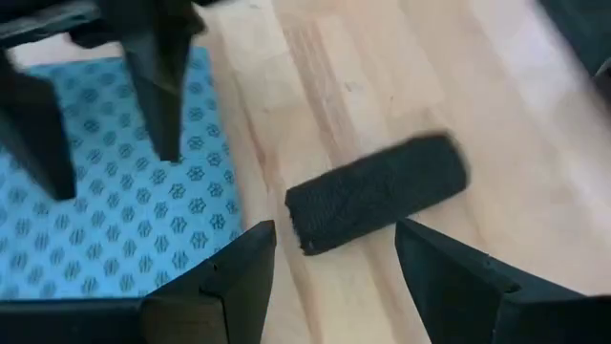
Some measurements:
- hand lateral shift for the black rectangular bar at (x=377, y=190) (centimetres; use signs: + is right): 3
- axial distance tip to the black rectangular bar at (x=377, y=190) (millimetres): 77
